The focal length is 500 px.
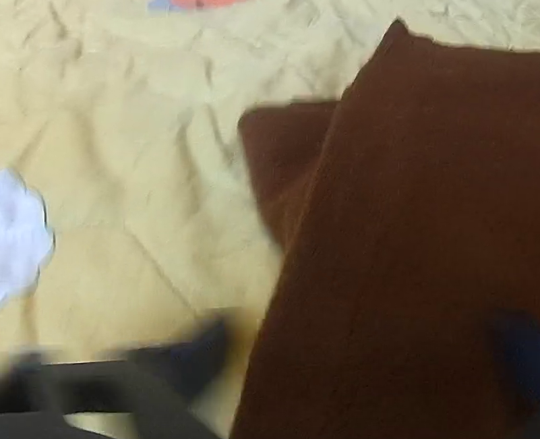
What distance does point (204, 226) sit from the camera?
0.185 meters

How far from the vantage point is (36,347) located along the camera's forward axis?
147 millimetres

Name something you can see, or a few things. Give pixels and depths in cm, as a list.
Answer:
- yellow flowered bedspread (72, 98): 23.3 cm

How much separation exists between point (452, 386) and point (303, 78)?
0.179 metres

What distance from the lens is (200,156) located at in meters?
0.210

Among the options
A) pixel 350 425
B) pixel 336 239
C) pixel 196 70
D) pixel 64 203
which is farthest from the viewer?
pixel 196 70

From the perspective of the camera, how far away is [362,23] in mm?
306

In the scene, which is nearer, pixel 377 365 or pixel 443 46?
pixel 377 365

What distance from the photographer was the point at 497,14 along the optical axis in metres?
0.352

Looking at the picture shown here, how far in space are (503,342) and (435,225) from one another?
57mm

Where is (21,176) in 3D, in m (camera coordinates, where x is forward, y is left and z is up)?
(0.196, 0.107, 0.017)

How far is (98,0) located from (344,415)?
1.002 ft

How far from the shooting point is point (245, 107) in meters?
0.234

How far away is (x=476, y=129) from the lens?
8.26 inches

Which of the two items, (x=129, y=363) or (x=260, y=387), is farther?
(x=260, y=387)

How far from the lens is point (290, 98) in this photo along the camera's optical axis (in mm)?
241

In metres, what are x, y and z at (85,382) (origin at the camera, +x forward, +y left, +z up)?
(0.088, 0.036, -0.031)

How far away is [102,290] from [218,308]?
40 millimetres
